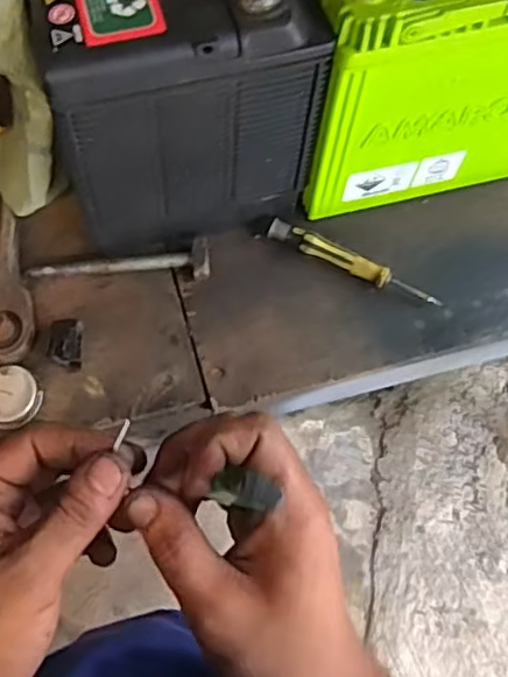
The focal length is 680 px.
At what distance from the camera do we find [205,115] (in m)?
0.41

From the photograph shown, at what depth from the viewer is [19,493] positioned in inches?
12.05

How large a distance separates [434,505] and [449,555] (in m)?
0.09

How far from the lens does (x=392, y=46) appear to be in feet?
1.29

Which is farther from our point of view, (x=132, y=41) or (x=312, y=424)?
(x=312, y=424)

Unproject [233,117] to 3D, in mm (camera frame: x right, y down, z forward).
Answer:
(-13, -140, 422)

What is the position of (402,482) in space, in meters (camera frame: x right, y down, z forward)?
(0.299, 0.289, 1.462)

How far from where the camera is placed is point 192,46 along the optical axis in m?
0.36

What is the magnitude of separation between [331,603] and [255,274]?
0.28 meters

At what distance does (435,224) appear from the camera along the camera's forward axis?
0.56 meters

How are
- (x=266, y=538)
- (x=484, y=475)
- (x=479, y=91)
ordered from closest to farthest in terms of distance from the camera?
(x=266, y=538)
(x=479, y=91)
(x=484, y=475)

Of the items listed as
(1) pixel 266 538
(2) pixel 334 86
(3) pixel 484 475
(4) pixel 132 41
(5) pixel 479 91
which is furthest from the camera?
(3) pixel 484 475

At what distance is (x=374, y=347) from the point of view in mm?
520

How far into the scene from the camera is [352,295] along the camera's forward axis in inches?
21.06

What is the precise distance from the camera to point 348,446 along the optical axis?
151.3 centimetres

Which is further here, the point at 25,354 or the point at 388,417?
the point at 388,417

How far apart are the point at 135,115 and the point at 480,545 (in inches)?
47.36

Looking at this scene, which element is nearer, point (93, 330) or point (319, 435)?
point (93, 330)

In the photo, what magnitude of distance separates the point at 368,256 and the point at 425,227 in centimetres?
5.6

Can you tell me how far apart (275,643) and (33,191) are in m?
0.35

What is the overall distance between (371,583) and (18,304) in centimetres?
111.4

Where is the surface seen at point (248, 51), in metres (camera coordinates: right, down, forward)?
(-0.003, -0.162, 0.375)

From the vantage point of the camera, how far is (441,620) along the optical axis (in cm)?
133.7
